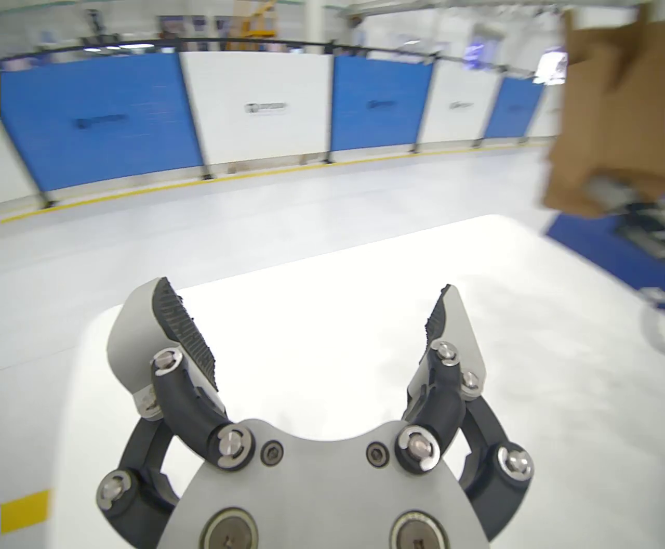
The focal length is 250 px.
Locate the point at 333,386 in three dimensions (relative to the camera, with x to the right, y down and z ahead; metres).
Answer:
(0.013, 0.138, 0.322)

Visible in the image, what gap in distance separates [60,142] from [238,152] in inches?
58.34

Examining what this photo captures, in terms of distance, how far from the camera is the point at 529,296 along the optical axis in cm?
46.2

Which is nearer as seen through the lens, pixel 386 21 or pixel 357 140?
pixel 357 140

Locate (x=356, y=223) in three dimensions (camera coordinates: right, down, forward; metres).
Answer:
(0.264, -0.442, 1.962)

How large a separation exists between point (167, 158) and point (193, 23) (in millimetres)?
2697

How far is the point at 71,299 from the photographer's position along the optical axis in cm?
129.6

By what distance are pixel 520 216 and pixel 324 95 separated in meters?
2.29

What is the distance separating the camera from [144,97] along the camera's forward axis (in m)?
1.97

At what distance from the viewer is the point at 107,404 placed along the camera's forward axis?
0.941ft

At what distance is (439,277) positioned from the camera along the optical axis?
1.618 feet

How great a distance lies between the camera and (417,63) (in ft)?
9.02

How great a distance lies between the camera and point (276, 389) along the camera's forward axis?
315 mm

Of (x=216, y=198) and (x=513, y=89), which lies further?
(x=513, y=89)

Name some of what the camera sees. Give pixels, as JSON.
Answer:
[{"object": "carton", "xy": [596, 114]}]

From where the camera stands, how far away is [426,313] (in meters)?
0.42

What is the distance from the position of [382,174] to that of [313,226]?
1.38 metres

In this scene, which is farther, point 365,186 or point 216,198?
point 365,186
